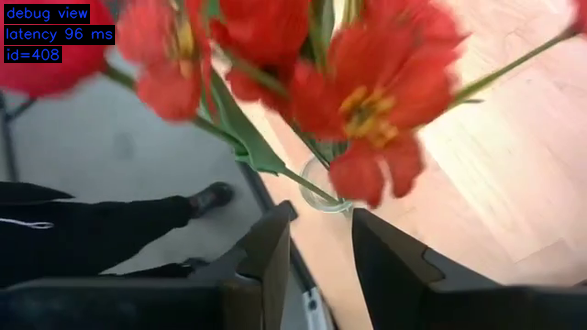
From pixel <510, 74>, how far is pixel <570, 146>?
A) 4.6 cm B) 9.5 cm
B) 9.5 cm
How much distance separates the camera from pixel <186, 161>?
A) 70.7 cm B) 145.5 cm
B) 145.5 cm
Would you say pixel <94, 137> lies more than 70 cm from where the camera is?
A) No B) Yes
B) Yes
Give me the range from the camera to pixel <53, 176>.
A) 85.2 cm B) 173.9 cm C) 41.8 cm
B) 173.9 cm
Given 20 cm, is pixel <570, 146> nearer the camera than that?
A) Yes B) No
B) No
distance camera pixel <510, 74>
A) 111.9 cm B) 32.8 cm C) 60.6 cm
B) 32.8 cm
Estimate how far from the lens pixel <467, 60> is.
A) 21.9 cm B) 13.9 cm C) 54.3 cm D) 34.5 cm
D) 34.5 cm
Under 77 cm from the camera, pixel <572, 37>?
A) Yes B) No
A) Yes
